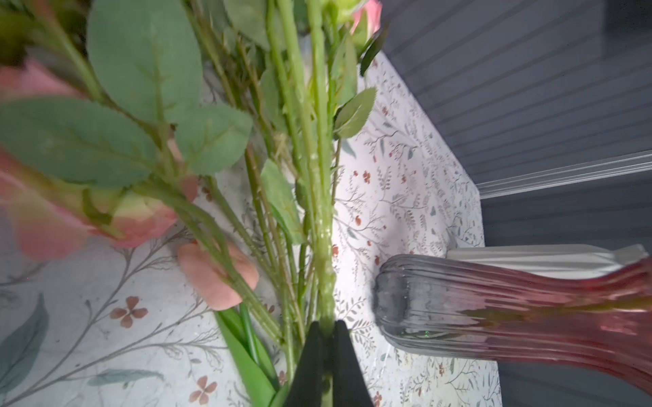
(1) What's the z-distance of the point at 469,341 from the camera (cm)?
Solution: Around 20.3 centimeters
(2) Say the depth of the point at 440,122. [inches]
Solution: Around 22.8 inches
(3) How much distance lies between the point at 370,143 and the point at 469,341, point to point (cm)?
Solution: Around 23.5 centimeters
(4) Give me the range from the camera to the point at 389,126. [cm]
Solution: Around 36.8 centimeters
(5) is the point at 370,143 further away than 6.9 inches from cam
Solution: Yes
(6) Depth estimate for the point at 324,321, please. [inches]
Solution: Around 3.4 inches
